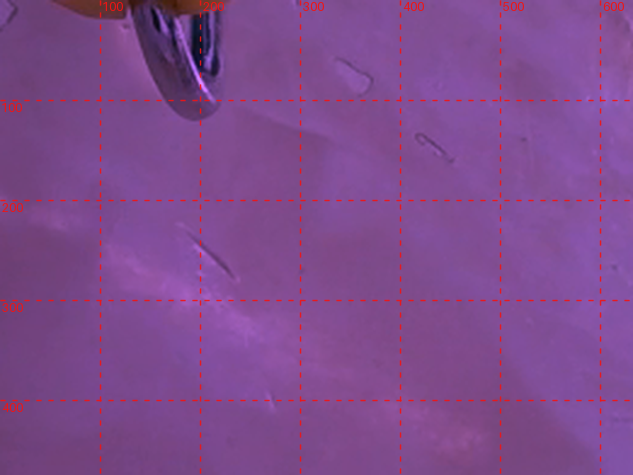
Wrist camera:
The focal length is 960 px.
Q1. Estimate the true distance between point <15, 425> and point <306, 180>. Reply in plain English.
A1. The distance of point <15, 425> from point <306, 180> is about 6 centimeters.

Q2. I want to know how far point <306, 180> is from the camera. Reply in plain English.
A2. Looking through the camera, point <306, 180> is about 14 centimeters away.

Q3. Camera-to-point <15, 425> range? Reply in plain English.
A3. The estimated depth of point <15, 425> from the camera is 11 centimeters.

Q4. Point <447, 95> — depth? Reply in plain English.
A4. The range from the camera to point <447, 95> is 16 centimeters.

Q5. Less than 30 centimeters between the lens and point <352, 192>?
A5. yes

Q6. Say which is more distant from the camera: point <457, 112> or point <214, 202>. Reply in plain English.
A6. From the camera's viewpoint, the farther of point <457, 112> and point <214, 202> is point <457, 112>.

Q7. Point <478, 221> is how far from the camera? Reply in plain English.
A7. Relative to the camera, point <478, 221> sits at a depth of 15 centimeters.

